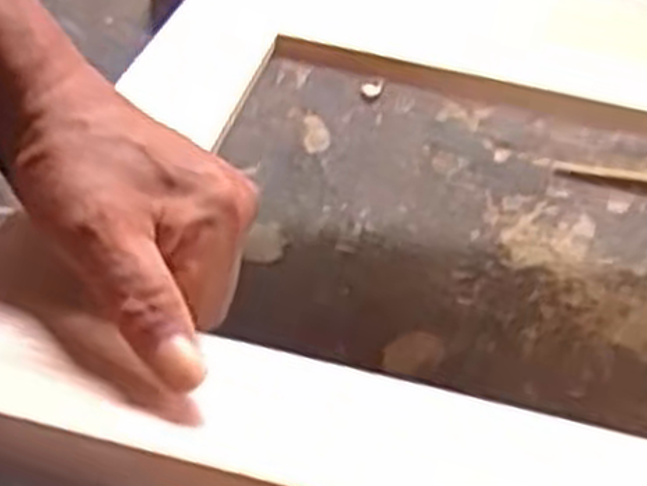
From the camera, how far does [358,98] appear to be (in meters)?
0.74

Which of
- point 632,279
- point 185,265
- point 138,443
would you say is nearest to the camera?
point 138,443

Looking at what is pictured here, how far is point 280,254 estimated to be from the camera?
2.262ft

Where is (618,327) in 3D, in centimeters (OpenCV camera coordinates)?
(18.1, 5.2, 66.7)

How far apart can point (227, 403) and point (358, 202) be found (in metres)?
0.35

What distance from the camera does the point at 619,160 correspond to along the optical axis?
70.9 cm

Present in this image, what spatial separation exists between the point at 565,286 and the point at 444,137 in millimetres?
130

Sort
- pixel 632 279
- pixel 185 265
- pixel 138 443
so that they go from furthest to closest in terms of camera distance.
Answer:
1. pixel 632 279
2. pixel 185 265
3. pixel 138 443

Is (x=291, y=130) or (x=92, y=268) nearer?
(x=92, y=268)

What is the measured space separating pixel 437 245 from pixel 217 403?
342 millimetres

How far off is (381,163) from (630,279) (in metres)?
0.18

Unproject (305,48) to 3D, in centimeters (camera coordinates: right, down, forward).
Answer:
(-1.1, -11.3, 62.5)

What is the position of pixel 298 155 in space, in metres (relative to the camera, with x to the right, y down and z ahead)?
(-0.017, -0.059, 0.723)

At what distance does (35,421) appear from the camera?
1.149ft

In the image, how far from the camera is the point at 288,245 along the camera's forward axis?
690mm

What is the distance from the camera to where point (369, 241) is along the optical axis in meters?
0.69

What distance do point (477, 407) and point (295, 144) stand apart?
1.221 ft

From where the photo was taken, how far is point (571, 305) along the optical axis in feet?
2.20

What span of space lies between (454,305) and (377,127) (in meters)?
0.14

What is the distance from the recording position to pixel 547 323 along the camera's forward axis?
670 mm

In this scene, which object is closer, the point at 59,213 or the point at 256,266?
the point at 59,213

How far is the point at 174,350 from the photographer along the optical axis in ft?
1.17
